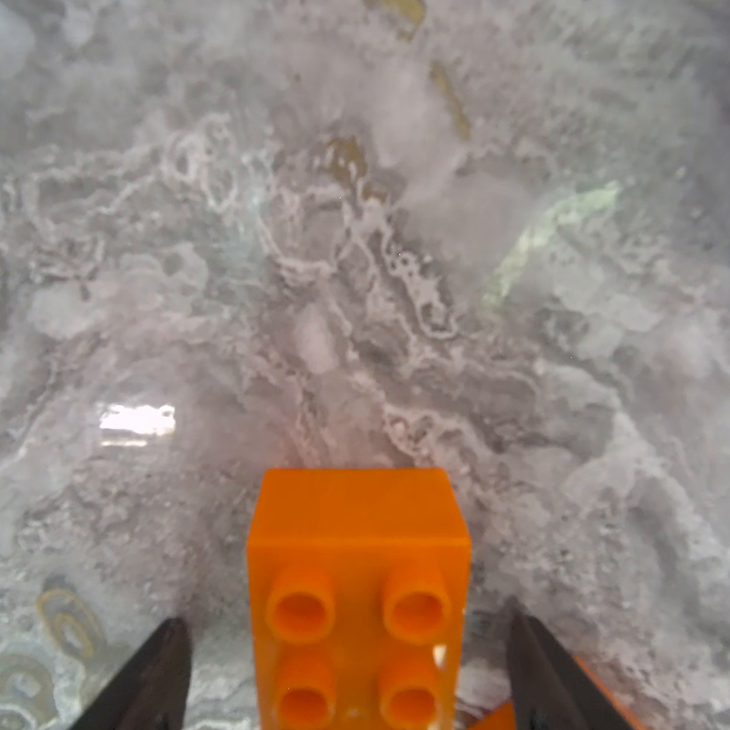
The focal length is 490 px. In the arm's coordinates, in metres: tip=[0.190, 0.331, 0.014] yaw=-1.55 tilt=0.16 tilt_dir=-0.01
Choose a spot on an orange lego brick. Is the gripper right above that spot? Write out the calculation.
Orange lego brick: at (356, 622)
Going straight down, the gripper lands at: (347, 647)
Offset right in the image ≈ 0.001 m
Offset up in the image ≈ 0.021 m
Image right, in the arm's axes = (cos(yaw), sin(yaw)) = (cos(-1.55), sin(-1.55)) = (0.021, -1.000)
Image up, in the arm's axes = (-sin(yaw), cos(yaw)) = (1.000, 0.021)
Move = offset right × image right + offset up × image up = 0.001 × (0.021, -1.000) + 0.021 × (1.000, 0.021) = (0.021, -0.001) m
New position = tip + move = (0.190, 0.331) + (0.021, -0.001) = (0.211, 0.330) m
Distance to move = √(0.021² + (-0.001)²) = 0.021 m
Lined up (within 0.02 m)? 0.021 ≥ 0.02, so no
